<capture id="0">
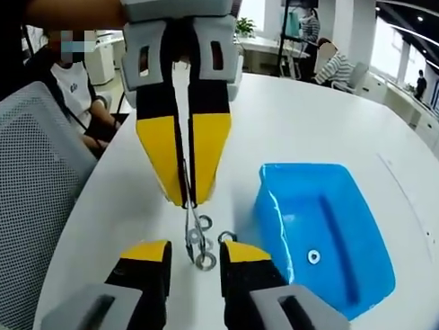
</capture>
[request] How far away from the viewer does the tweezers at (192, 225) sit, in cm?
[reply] approx. 19.2 centimetres
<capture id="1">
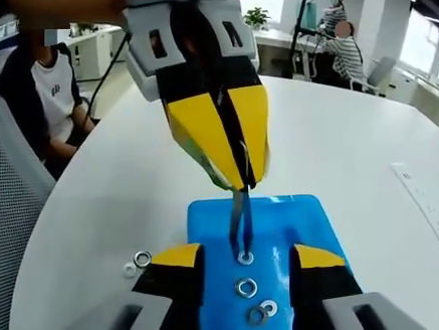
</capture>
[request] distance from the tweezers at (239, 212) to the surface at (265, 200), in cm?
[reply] approx. 8.9 centimetres
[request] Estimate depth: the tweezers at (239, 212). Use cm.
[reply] approx. 10.7 centimetres
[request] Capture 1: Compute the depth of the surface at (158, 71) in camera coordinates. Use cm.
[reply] approx. 9.6 centimetres
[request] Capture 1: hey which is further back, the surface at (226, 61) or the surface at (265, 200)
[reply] the surface at (265, 200)
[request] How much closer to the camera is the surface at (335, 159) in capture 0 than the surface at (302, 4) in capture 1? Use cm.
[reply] 97.8 centimetres
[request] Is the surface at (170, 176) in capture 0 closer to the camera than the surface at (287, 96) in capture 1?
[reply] yes
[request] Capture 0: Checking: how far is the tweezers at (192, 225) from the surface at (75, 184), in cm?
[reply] approx. 18.2 centimetres
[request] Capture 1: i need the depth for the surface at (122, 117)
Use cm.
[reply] approx. 39.2 centimetres
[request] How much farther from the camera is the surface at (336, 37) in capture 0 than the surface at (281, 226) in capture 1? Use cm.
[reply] 263.9 centimetres
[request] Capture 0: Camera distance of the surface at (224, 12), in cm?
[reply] approx. 10.3 centimetres
